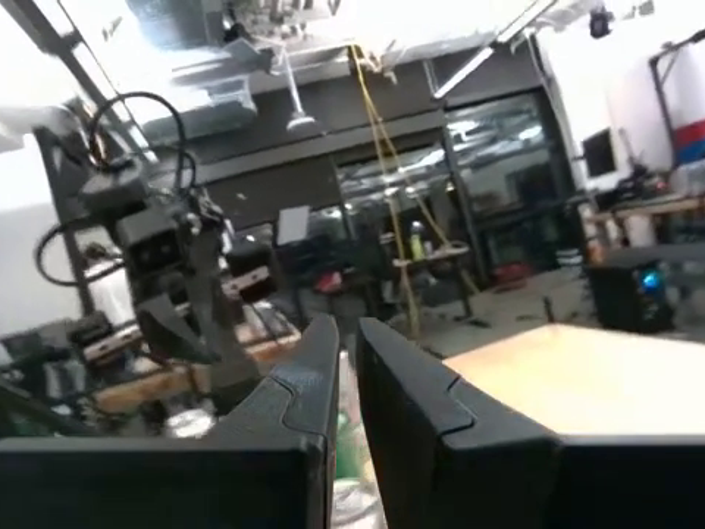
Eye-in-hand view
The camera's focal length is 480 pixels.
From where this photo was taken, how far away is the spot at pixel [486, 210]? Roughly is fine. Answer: Its depth is about 5.35 m.
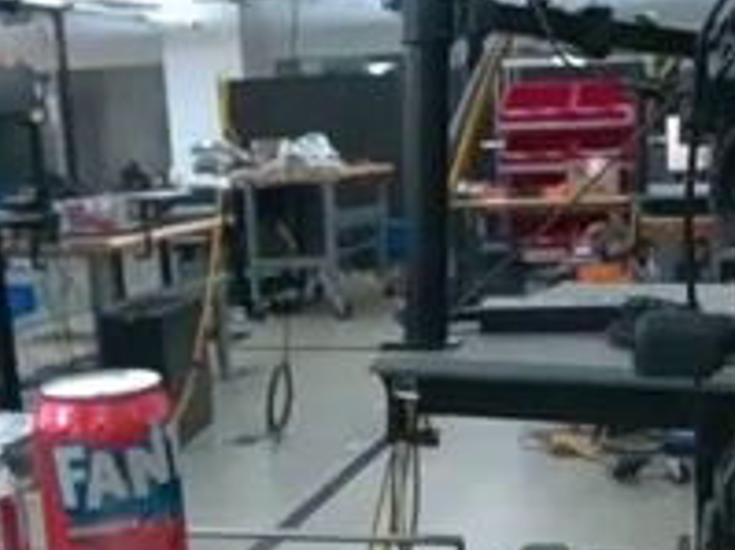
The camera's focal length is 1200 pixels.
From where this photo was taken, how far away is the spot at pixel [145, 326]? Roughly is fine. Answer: Its depth is about 4.44 m.
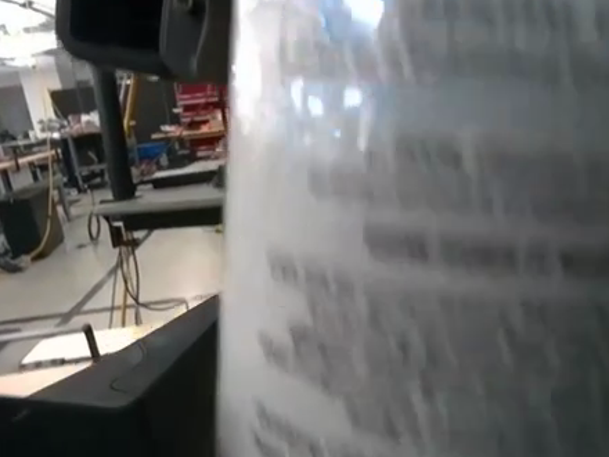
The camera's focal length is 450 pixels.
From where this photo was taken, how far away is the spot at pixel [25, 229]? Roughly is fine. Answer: Its depth is about 3.77 m.
